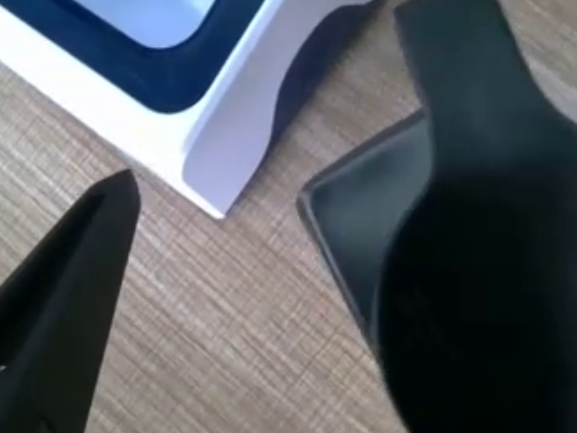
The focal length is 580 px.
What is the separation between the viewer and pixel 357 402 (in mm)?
177

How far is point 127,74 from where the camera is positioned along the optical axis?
0.452 feet

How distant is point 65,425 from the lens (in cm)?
9.0

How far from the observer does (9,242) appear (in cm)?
20.3

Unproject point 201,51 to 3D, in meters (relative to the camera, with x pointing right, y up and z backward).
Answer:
(-0.019, 0.038, -0.133)

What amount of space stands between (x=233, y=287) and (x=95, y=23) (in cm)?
8.8

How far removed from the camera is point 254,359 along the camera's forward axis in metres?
0.184

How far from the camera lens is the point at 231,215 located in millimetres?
190

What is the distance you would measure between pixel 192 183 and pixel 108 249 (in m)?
0.042

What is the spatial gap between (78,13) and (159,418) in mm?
123

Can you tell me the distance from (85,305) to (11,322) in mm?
13

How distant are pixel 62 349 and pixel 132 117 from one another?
65mm

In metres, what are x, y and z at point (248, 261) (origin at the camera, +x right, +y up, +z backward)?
(-0.012, -0.014, -0.187)

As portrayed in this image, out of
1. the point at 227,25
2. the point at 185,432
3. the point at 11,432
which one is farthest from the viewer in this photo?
the point at 185,432

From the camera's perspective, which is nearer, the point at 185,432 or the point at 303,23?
the point at 303,23

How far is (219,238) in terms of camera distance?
0.622 feet

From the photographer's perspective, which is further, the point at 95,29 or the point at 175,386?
the point at 175,386

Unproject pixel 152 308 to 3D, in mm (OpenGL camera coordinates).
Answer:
(-44, -30, -191)

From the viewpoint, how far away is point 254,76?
140mm

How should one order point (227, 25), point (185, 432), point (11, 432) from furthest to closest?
point (185, 432) → point (227, 25) → point (11, 432)

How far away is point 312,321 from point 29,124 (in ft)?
0.392

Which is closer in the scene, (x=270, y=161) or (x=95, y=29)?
(x=95, y=29)

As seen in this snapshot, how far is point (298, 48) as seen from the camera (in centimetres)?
15.1
